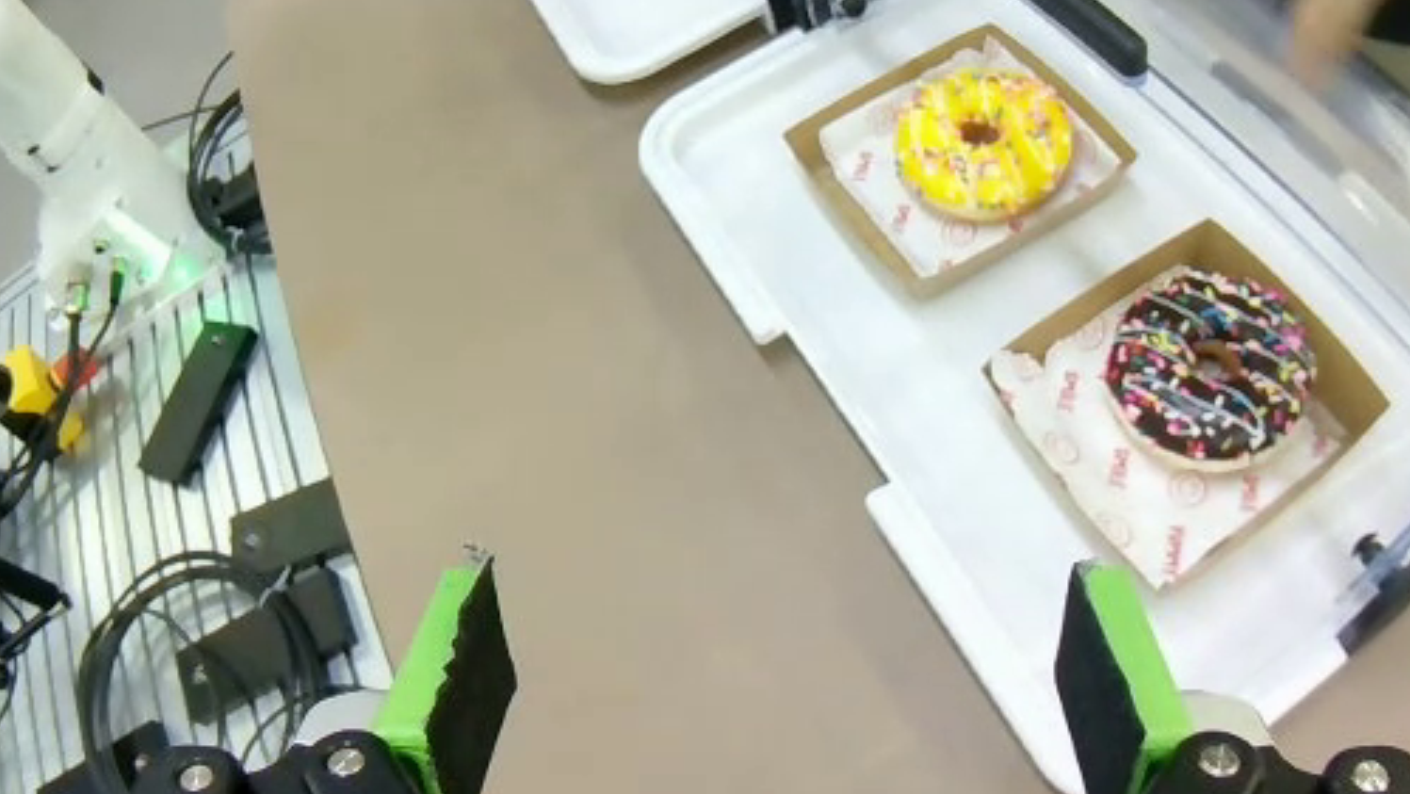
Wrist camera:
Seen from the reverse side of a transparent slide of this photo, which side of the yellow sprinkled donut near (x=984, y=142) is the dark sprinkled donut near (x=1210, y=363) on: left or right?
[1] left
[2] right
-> 1
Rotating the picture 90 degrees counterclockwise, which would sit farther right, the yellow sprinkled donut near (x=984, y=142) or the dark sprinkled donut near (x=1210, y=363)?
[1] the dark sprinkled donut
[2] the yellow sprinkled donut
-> 1
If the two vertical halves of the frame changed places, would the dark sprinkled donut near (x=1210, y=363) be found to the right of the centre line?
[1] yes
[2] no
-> 2
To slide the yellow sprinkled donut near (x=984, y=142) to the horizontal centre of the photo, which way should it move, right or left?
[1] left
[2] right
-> 1
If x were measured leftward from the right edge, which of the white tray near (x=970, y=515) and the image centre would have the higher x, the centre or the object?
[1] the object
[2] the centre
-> 2
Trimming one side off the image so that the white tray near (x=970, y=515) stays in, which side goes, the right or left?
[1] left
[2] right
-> 1
